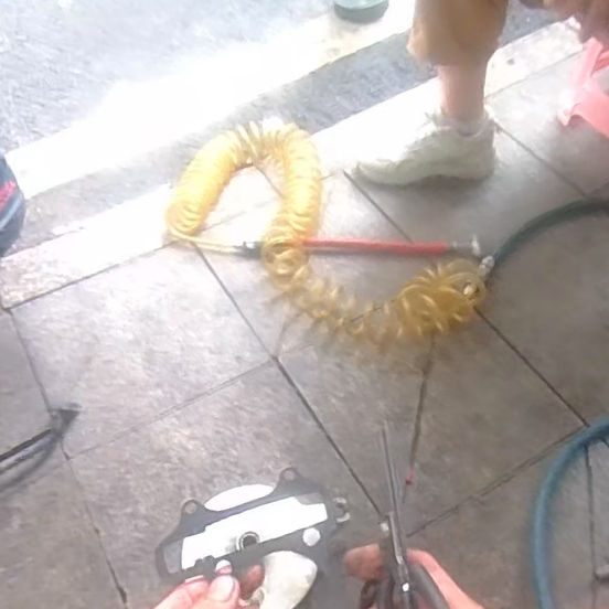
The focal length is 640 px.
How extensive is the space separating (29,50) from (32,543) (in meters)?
1.17

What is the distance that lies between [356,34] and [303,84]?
17.1 centimetres

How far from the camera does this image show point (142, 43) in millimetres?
1389

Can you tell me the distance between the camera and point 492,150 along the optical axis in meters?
1.04

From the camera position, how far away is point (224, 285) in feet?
3.17

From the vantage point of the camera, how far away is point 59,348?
0.91 m

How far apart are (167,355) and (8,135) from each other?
0.69m

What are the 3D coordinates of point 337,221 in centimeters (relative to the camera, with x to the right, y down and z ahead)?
(5.3, -13.6, 104.4)

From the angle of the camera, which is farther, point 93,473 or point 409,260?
point 409,260

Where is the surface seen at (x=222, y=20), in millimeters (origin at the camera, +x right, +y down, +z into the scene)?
(-178, -614, 1378)

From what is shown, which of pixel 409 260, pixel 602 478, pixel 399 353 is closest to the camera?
pixel 602 478

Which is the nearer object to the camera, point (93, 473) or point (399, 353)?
point (93, 473)

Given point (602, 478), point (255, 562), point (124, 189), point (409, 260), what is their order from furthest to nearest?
1. point (124, 189)
2. point (409, 260)
3. point (602, 478)
4. point (255, 562)

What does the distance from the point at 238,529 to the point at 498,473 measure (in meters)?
0.32

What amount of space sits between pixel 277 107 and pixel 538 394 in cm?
70.7

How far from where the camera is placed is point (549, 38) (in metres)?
1.26

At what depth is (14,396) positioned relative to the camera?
855 mm

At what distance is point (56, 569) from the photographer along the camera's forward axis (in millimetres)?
716

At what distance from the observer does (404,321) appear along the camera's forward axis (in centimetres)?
87.1

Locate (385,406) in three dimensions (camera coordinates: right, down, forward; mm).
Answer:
(106, 133, 830)

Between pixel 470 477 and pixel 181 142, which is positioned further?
pixel 181 142

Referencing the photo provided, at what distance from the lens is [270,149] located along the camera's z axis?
1.13 m

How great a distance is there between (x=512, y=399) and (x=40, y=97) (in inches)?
44.69
